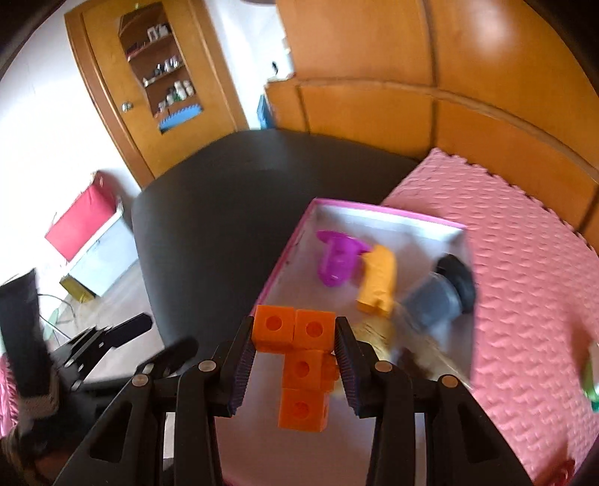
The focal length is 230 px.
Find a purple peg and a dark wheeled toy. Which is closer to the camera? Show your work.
Purple peg: at (337, 258), depth ≈ 20.5 cm
Dark wheeled toy: at (442, 295), depth ≈ 14.7 cm
Depths: 14.7 < 20.5
Answer: dark wheeled toy
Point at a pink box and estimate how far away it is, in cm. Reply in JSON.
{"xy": [288, 247], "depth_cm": 23.1}
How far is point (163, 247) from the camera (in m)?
0.405
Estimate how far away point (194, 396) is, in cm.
5.8
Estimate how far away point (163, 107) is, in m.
1.357
